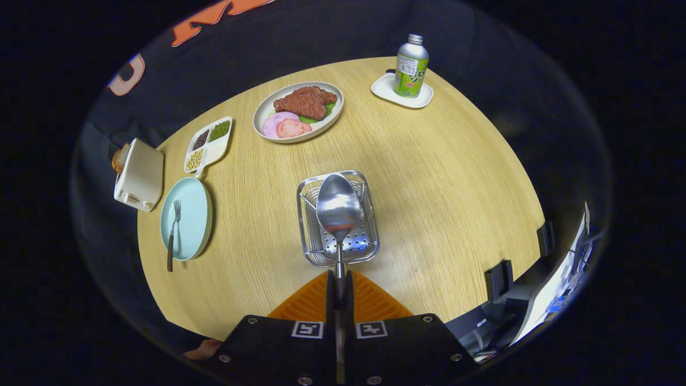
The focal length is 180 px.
Compute the depth of the metal spoon at pixel (337, 208) in camera coordinates. Answer: 15.6 centimetres.
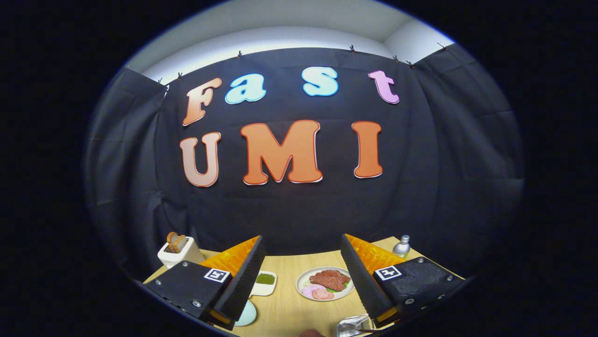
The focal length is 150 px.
Compute the depth of pixel (380, 149) in camera coordinates. Answer: 65.8 centimetres.
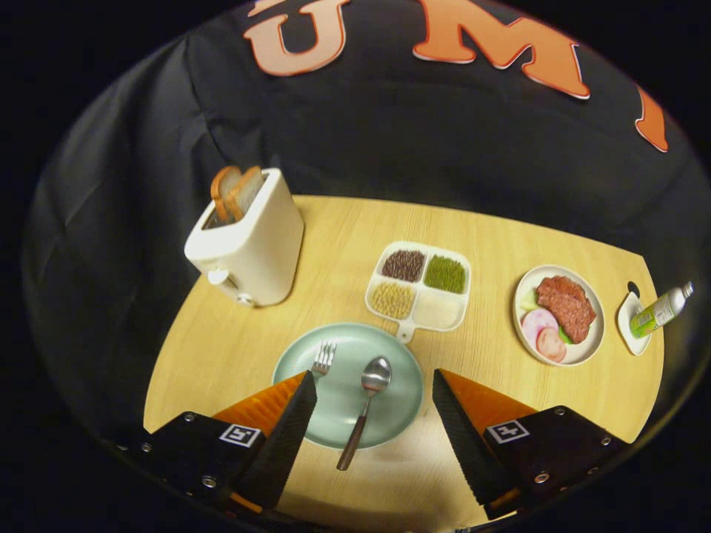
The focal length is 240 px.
Compute the depth of the smooth wooden table at pixel (338, 244) in camera coordinates. Answer: 51.2 centimetres.
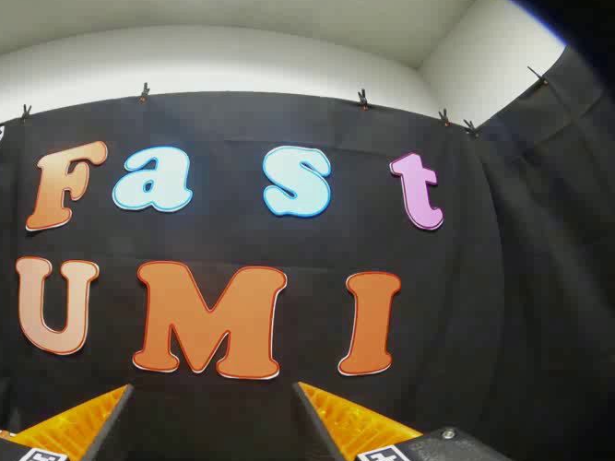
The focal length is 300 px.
Compute the depth of pixel (285, 89) in camera coordinates. Answer: 101.5 centimetres.
